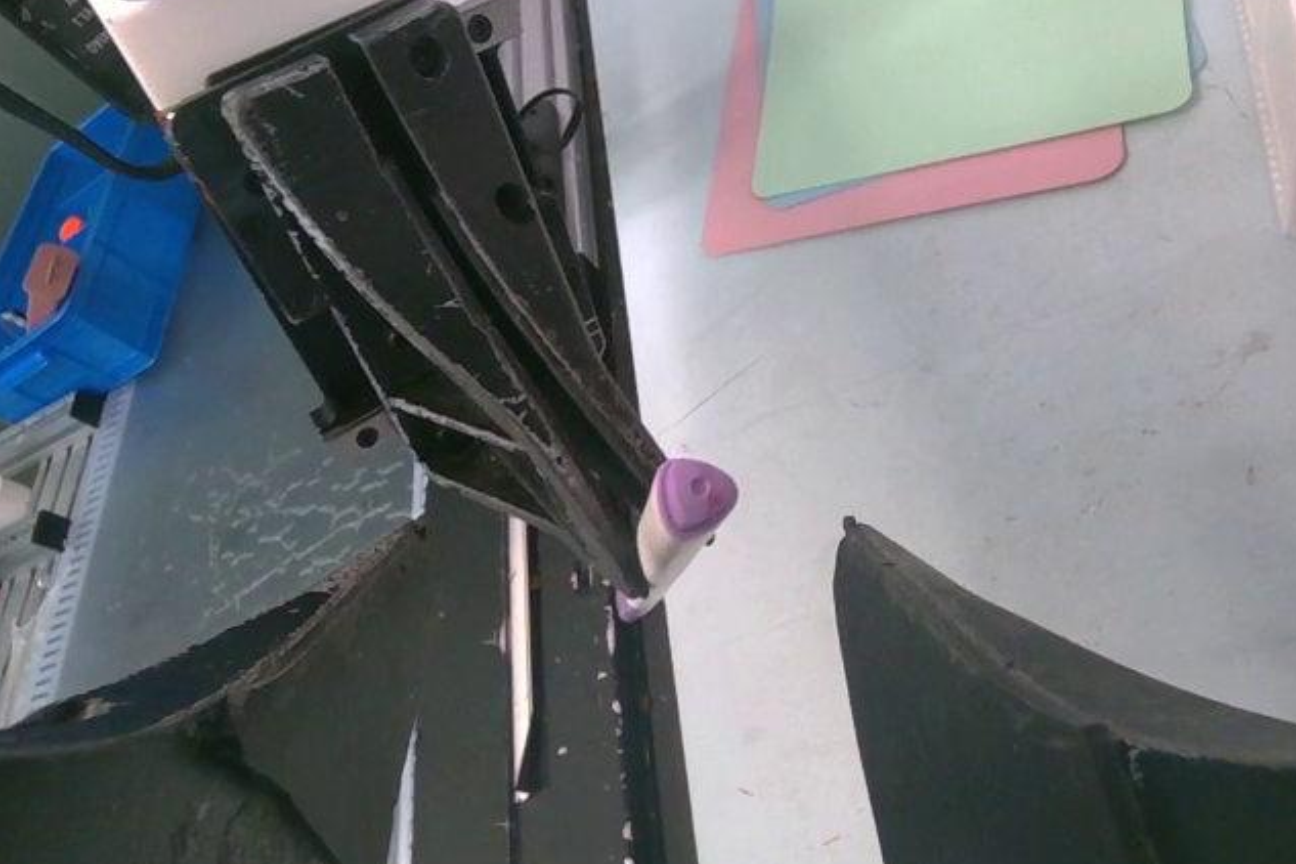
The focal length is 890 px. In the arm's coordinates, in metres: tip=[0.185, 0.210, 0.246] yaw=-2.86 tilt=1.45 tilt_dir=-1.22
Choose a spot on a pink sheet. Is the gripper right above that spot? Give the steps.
Pink sheet: pixel (1080, 158)
Spot straight below the gripper: (639, 540)
Error right in the image ≈ 0.111 m
Error up in the image ≈ 0.259 m
Image right, in the arm's axes = (cos(yaw), sin(yaw)) = (cos(-2.86), sin(-2.86)) = (-0.961, -0.278)
Image up, in the arm's axes = (-sin(yaw), cos(yaw)) = (0.278, -0.961)
Move = error right × image right + error up × image up = 0.111 × (-0.961, -0.278) + 0.259 × (0.278, -0.961) = (-0.035, -0.280) m
Goal = tip + move = (0.185, 0.210) + (-0.035, -0.280) = (0.150, -0.070) m
Length of the move = √((-0.035)² + (-0.280)²) = 0.282 m
Lined up (within 0.02 m)? 0.282 ≥ 0.02, so no
